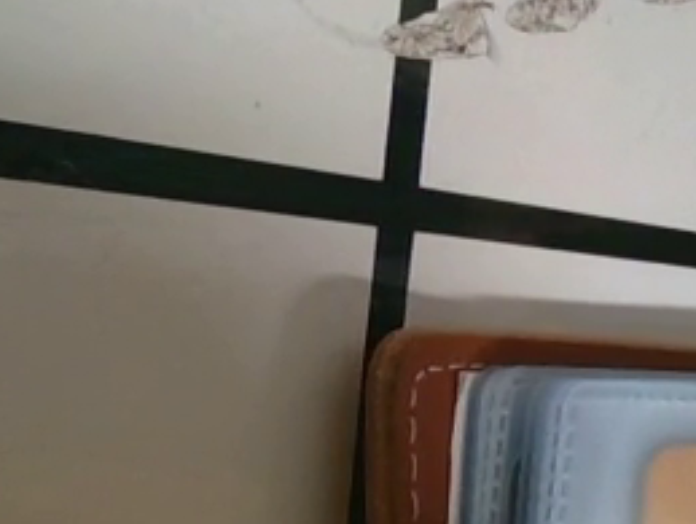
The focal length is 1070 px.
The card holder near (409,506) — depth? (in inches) ~4 in.
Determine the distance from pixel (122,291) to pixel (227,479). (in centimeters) ~2 cm.
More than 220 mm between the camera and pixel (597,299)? No.
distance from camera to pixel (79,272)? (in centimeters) ~8 cm.
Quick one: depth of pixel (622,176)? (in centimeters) ~11 cm.
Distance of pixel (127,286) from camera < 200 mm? Yes.
